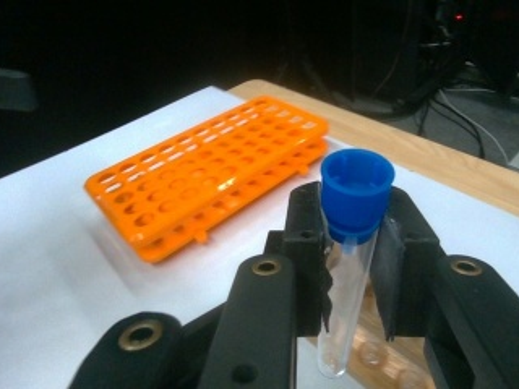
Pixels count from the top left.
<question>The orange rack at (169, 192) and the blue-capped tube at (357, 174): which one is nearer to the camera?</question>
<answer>The blue-capped tube is closer to the camera.</answer>
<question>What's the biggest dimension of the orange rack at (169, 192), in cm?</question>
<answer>It measures roughly 23.8 cm.</answer>
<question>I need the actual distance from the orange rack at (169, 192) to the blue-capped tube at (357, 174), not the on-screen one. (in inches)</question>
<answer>Just about 11.5 in.</answer>
